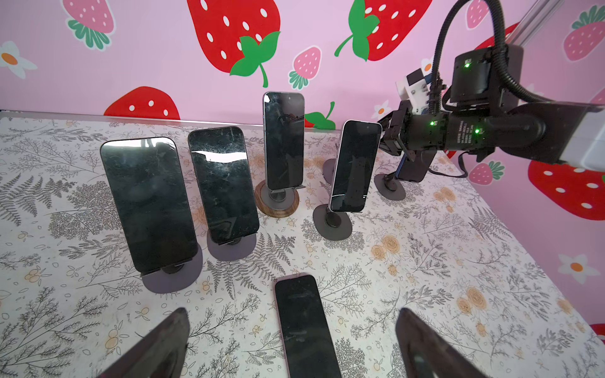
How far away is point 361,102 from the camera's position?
2.033ft

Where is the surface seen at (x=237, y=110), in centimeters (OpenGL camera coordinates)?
(-14.8, 21.4, -55.3)

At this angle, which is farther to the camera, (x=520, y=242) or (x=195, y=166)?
(x=520, y=242)

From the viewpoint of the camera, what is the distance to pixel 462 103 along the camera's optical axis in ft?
0.990

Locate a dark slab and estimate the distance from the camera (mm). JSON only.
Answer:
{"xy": [412, 170], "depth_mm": 479}

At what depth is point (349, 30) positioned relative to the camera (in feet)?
1.550

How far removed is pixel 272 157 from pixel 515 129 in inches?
12.29

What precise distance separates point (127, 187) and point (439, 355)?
0.292 meters

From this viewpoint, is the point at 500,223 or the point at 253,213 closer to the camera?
the point at 253,213

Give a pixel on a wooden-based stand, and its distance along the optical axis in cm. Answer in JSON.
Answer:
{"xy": [277, 204], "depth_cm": 42.2}

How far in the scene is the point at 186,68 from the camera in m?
0.458

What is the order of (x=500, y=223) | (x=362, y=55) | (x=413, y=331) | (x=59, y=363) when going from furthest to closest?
(x=500, y=223)
(x=362, y=55)
(x=59, y=363)
(x=413, y=331)

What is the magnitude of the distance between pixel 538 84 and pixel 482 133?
485 millimetres

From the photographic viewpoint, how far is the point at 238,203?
305mm

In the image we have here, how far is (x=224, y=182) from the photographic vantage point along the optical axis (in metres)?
0.293

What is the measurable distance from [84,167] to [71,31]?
22.3 centimetres

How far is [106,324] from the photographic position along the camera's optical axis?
0.889 ft

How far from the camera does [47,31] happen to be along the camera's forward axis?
0.368 m

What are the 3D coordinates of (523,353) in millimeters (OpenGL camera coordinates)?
(404, -254, -371)
